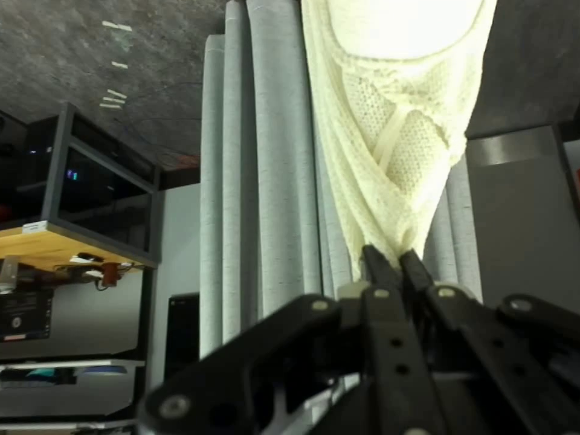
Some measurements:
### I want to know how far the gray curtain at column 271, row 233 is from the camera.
150 centimeters

